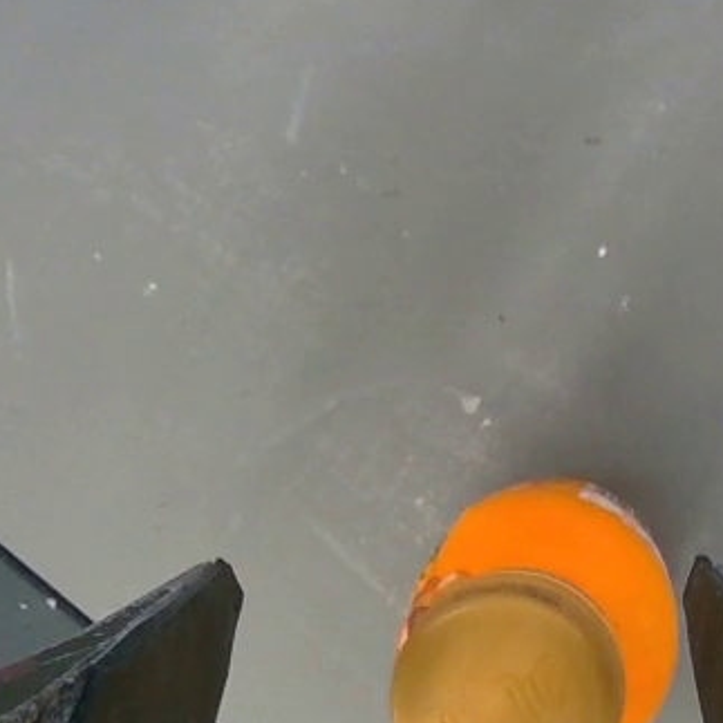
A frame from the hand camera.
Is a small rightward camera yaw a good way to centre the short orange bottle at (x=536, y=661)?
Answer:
yes
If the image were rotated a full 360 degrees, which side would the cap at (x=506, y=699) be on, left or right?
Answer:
right
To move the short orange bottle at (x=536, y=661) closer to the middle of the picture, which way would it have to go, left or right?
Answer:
left
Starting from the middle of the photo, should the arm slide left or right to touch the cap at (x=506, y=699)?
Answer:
right
